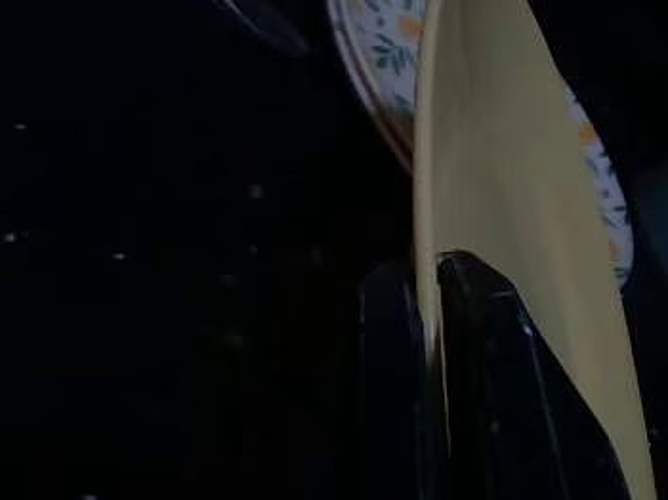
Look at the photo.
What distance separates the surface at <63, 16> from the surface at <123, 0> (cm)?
2.5 cm
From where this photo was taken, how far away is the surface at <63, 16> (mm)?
212 mm
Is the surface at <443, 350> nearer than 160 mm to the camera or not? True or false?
true
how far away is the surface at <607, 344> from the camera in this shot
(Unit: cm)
24.5 cm
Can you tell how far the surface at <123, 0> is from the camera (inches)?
9.1 in
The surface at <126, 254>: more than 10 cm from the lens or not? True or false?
true
